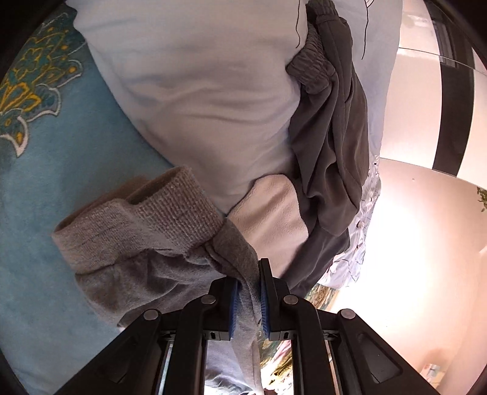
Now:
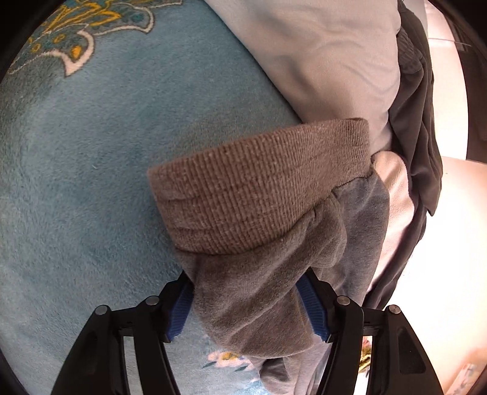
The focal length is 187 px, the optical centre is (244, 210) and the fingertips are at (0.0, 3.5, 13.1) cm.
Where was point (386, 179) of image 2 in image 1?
[266, 204]
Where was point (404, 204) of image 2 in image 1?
[293, 225]
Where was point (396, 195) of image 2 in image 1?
[281, 217]
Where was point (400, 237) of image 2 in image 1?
[293, 252]
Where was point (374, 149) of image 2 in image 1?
[252, 175]
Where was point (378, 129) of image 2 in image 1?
[253, 158]
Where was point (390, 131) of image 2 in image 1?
[287, 152]
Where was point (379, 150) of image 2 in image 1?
[263, 175]
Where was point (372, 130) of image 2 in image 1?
[242, 161]
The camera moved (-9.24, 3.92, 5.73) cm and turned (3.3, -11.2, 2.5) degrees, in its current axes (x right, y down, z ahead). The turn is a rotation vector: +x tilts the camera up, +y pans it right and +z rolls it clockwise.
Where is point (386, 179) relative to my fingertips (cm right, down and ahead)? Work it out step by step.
Match in image 1: (266, 204)
Lens distortion: too large to triangulate
Depth by eye ≈ 17.8 cm
Right of the camera ≈ 17.3 cm
Down from the camera ≈ -3.8 cm
Offset = (right, down, depth) - fingertips = (17.3, -3.8, 17.8) - (0.0, 3.5, 13.1) = (17.3, -7.3, 4.7) cm
If I closed now, would that point be between the fingertips? no
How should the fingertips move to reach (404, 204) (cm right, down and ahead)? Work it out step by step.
Match in image 1: (293, 225)
Lens distortion: too large to triangulate
Depth by eye ≈ 18.5 cm
Right of the camera ≈ 21.8 cm
Down from the camera ≈ -0.8 cm
Offset = (right, down, depth) - fingertips = (21.8, -0.8, 18.5) - (0.0, 3.5, 13.1) = (21.8, -4.3, 5.4) cm
If I closed now, would that point be between the fingertips? no
